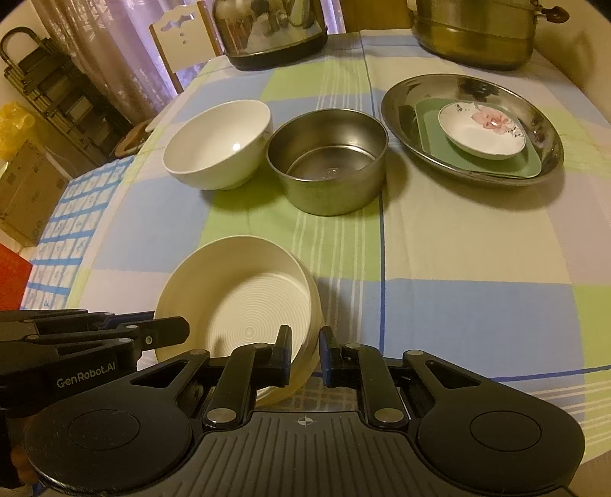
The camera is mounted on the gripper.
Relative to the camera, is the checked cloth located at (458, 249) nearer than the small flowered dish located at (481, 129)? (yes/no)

yes

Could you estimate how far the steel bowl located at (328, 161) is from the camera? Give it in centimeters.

28.3 cm

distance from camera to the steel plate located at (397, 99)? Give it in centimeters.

27.8 cm

